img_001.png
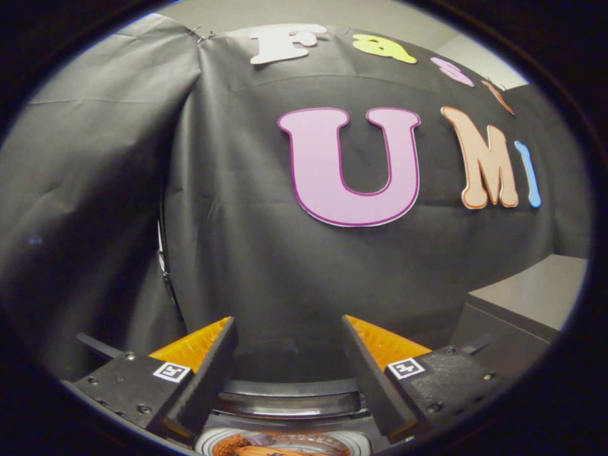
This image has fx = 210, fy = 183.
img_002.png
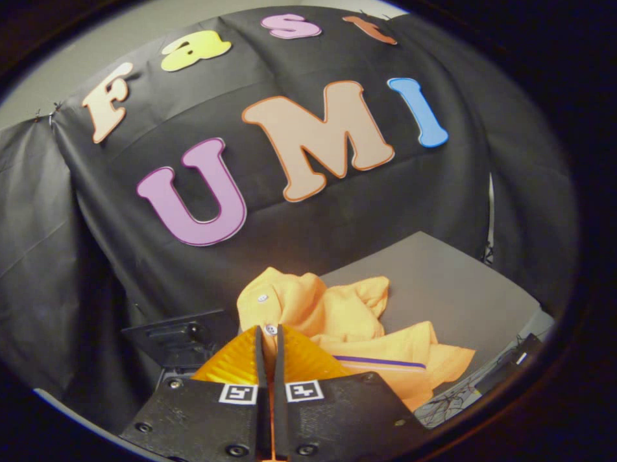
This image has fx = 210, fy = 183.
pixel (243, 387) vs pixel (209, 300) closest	pixel (243, 387)
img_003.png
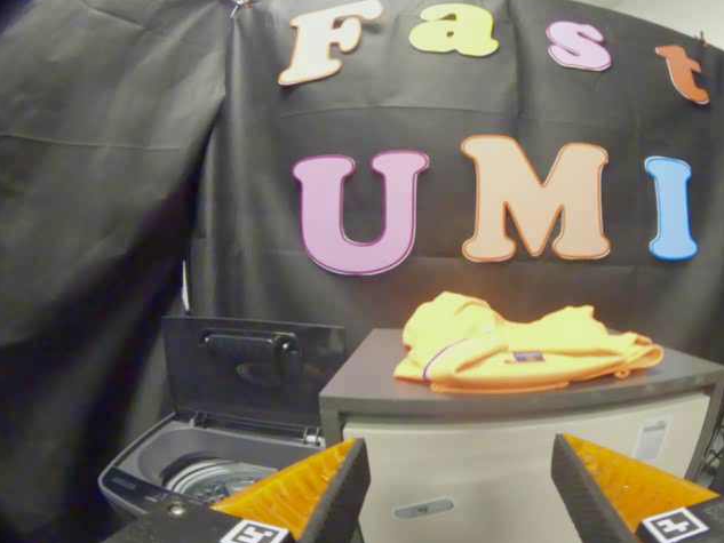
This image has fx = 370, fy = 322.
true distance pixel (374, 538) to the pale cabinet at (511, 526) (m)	0.128
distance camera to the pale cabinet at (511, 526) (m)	0.242
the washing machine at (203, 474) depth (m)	0.543
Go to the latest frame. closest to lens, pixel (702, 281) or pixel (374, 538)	pixel (374, 538)
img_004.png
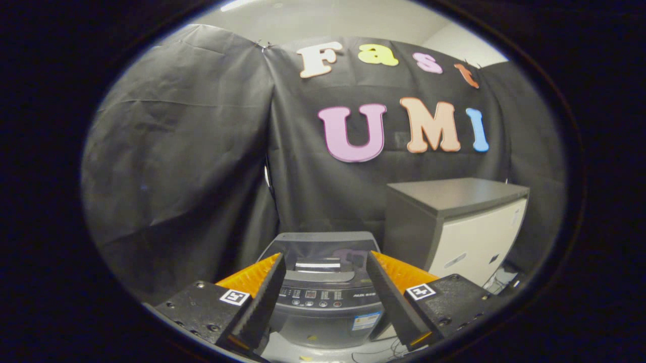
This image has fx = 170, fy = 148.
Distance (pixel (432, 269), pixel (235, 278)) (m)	0.388
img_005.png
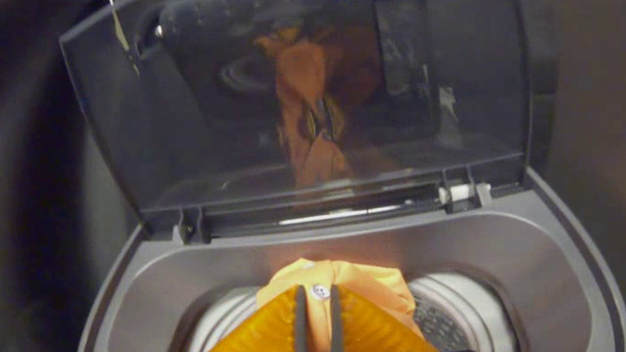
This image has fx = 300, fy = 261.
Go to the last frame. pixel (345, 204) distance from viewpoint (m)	0.230
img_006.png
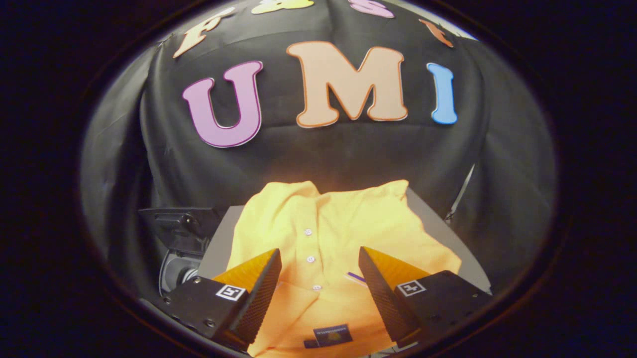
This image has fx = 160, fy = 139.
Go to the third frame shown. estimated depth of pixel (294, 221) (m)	0.857
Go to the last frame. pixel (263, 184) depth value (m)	0.547
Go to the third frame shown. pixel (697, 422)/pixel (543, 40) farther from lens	pixel (543, 40)
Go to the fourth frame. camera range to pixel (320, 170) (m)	0.718
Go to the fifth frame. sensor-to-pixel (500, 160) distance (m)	0.207
